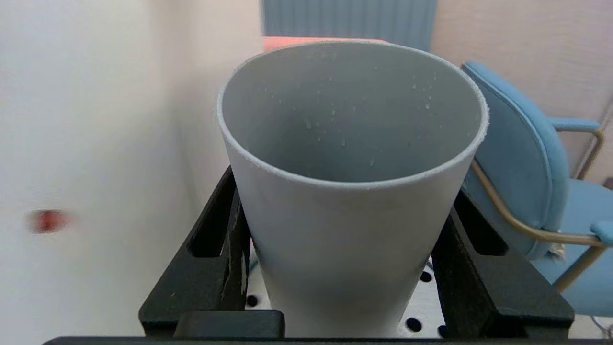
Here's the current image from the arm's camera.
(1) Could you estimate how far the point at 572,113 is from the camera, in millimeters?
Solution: Roughly 1021 mm
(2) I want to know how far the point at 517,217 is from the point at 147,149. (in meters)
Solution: Roughly 0.670 m
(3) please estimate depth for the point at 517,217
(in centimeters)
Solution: Roughly 58.8 cm
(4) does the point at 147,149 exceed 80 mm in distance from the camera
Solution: Yes
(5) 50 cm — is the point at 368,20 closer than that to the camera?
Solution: No
